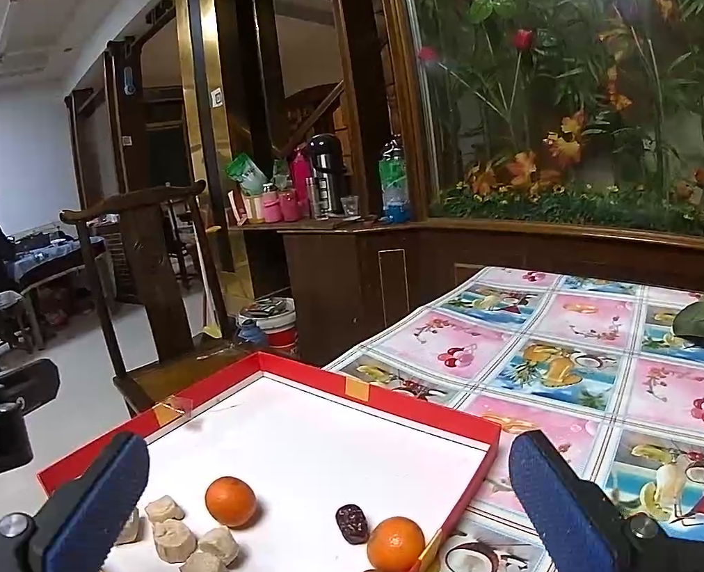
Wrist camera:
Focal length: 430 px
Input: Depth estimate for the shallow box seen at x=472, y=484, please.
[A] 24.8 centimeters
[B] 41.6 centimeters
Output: A
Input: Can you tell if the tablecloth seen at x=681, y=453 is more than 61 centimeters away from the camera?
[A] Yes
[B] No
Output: B
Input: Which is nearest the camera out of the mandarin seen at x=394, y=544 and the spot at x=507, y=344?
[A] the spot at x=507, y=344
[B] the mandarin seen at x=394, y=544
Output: B
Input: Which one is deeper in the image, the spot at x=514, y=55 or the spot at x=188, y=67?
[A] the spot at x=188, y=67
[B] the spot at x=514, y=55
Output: A
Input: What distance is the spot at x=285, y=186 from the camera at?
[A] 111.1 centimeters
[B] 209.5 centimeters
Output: B
